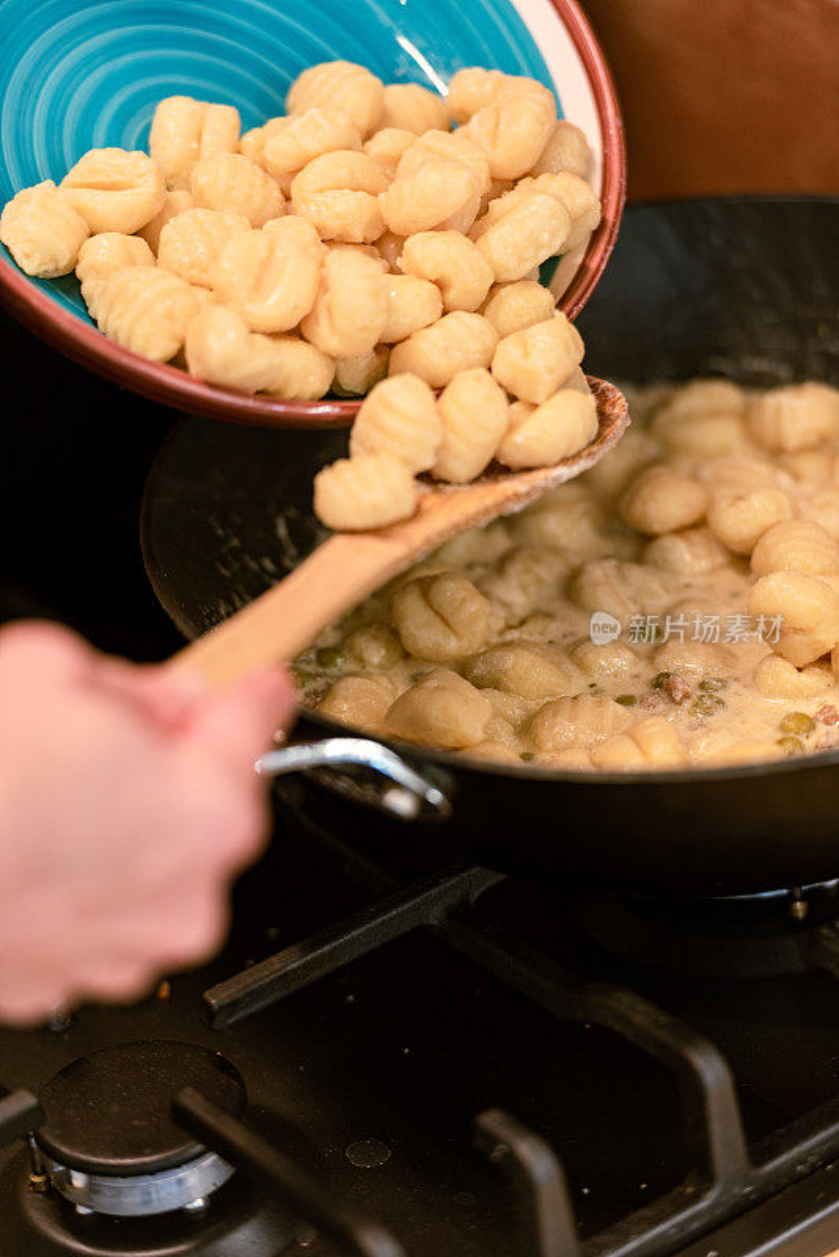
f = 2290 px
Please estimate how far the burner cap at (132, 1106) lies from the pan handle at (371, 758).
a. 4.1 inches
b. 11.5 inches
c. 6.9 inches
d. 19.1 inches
c
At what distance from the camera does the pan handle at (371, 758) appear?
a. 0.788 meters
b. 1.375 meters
a
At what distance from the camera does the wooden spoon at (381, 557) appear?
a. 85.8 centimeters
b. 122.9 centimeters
a
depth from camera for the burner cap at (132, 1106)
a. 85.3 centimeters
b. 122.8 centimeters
a
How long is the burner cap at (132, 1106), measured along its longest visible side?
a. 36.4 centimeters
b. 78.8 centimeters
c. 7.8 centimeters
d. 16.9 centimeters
c
